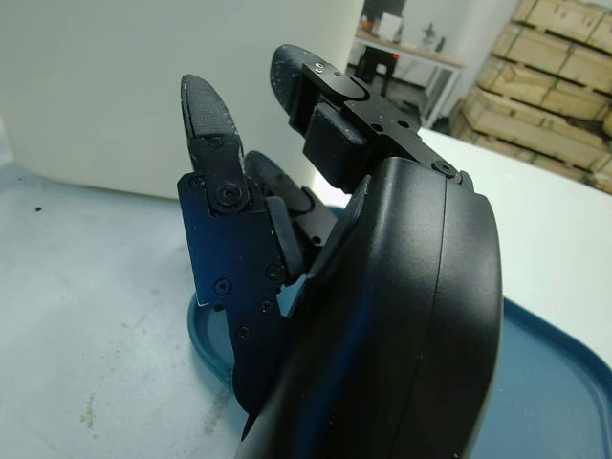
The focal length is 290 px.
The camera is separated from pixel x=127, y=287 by 0.165 meters.
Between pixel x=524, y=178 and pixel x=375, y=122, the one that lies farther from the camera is pixel x=524, y=178.
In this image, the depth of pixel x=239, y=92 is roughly 0.173 meters.
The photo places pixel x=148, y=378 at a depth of 0.133 meters.
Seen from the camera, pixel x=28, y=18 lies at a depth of 0.143 meters.
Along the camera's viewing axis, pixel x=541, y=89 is 2.470 meters out.
